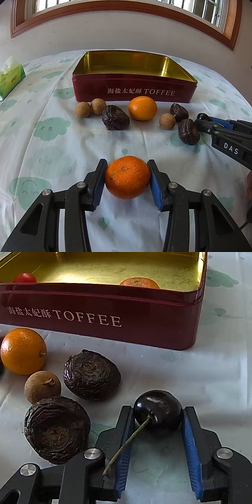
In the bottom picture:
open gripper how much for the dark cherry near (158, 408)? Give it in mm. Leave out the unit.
27
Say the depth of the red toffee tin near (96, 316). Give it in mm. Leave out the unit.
154
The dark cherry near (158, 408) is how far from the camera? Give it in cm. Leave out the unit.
11.1
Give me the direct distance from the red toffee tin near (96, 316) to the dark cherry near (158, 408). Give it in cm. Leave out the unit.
8.5
